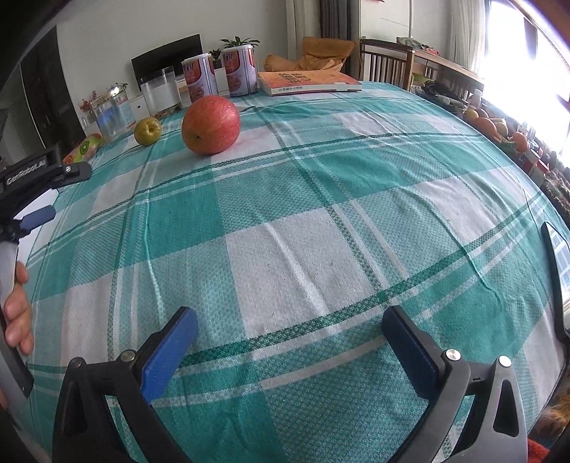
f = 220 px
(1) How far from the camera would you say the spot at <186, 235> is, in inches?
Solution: 6.0
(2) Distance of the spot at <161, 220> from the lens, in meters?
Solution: 0.164
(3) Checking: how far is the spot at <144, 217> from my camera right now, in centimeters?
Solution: 16.7
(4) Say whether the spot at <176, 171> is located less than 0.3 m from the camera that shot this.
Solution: yes
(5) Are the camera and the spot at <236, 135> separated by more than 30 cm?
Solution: no
